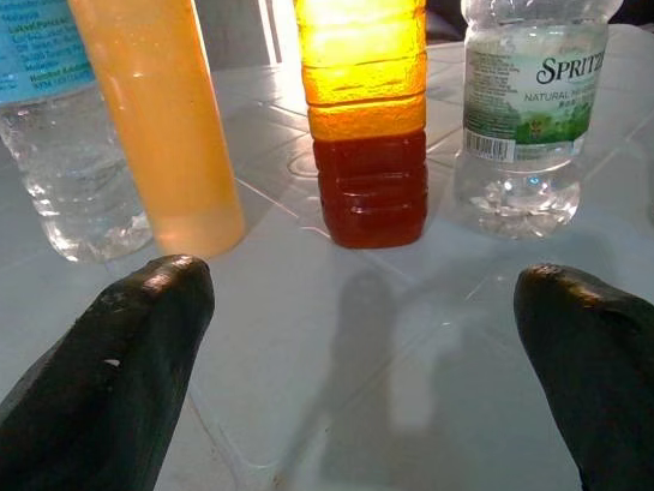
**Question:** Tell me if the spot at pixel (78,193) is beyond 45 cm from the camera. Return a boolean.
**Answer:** False

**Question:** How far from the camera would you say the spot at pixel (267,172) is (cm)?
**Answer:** 37.9

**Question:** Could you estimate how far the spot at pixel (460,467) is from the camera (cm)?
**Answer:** 15.0

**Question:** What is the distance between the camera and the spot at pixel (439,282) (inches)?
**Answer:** 9.2

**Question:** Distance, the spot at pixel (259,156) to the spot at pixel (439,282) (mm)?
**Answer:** 227

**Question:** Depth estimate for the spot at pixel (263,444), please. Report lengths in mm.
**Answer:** 168

